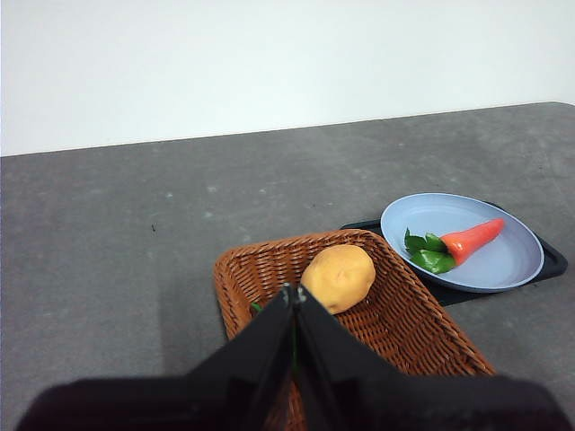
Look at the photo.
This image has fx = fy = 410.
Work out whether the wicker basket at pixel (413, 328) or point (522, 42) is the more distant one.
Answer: point (522, 42)
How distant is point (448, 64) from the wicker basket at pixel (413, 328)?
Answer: approx. 700 mm
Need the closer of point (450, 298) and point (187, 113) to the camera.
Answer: point (450, 298)
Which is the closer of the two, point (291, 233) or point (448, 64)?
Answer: point (291, 233)
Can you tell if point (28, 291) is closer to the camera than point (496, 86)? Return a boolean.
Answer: true
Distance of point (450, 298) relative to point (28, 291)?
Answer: approx. 477 mm
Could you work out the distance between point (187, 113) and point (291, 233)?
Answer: approx. 348 mm
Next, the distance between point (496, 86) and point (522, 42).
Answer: approx. 104 mm
